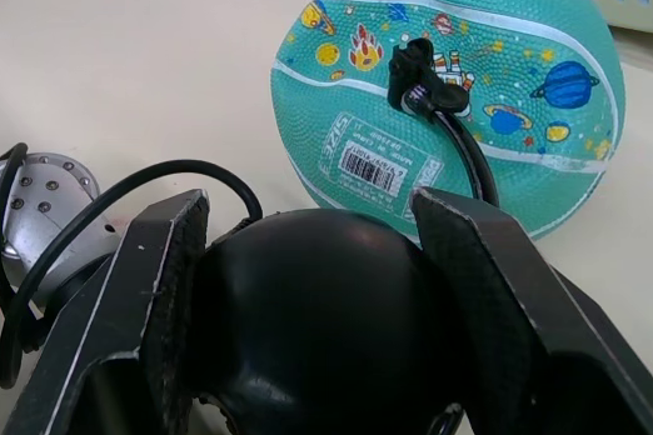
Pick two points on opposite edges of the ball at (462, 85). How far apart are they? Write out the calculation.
Real span ≈ 17.0 cm
Edges: (272, 85), (623, 85)
Span in pixels = 623 − 272 = 351 px
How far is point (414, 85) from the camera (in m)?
0.21
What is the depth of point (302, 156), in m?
0.26
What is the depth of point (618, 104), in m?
0.22
